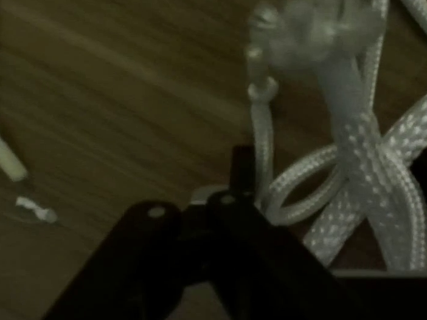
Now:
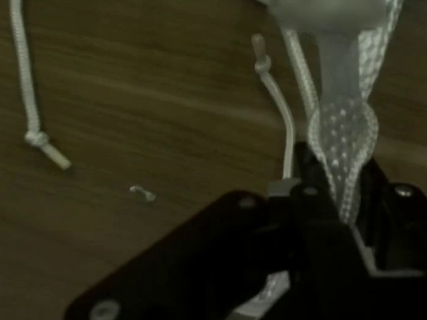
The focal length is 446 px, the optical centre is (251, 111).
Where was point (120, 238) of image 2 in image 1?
out of view
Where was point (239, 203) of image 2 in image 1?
on the gripper
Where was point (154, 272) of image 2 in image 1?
on the gripper
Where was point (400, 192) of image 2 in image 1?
on the gripper
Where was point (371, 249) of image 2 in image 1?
on the gripper
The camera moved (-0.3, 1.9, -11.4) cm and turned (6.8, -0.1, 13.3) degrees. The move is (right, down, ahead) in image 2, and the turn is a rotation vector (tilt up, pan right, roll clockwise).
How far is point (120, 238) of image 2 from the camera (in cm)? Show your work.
Same point in image 1: out of view, so can't triangulate
Estimated depth ≈ 28.9 cm
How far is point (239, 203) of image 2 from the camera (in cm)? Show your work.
Same point in image 1: it moves with the camera, so can't triangulate
Estimated depth ≈ 11.8 cm
